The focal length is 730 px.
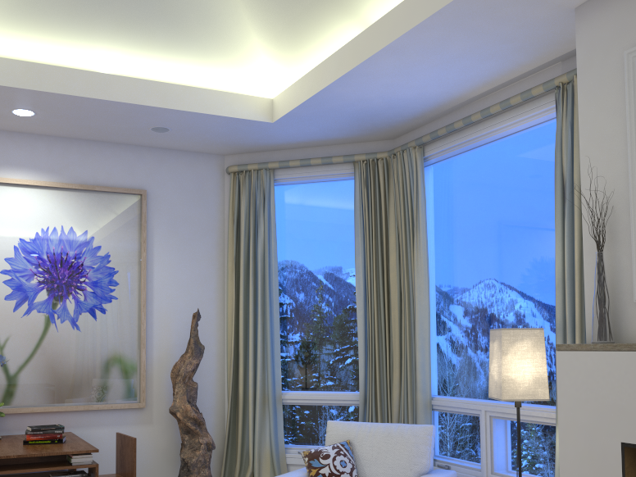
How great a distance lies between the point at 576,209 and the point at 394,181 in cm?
156

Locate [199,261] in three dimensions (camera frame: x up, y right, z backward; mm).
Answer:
(-163, -827, -5039)

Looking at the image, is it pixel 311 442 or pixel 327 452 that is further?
pixel 311 442

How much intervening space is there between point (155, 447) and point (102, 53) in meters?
2.50

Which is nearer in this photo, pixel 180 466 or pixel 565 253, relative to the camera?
pixel 565 253

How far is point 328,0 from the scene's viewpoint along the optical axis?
3.74 metres

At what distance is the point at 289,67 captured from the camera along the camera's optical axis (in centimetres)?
439

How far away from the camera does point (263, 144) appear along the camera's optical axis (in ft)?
16.4

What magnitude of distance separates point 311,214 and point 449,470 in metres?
2.02

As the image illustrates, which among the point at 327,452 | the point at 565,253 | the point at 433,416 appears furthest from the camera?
the point at 433,416

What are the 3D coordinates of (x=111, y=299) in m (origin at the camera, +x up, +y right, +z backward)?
(-0.40, -1.36, -4.70)

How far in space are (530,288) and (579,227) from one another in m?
0.57

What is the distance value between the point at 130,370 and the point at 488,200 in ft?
8.21

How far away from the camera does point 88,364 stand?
15.0ft

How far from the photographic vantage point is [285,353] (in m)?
5.00

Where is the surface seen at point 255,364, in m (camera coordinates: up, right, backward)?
(-0.86, -0.43, -4.91)

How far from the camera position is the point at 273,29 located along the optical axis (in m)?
4.15

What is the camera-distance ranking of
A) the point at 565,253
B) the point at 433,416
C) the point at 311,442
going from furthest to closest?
the point at 311,442 → the point at 433,416 → the point at 565,253

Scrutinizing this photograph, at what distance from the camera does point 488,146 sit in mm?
4204

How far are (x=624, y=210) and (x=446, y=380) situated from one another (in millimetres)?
1891

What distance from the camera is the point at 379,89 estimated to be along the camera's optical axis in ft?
13.1

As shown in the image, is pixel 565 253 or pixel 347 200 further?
pixel 347 200

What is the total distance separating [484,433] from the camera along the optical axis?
3.94 m
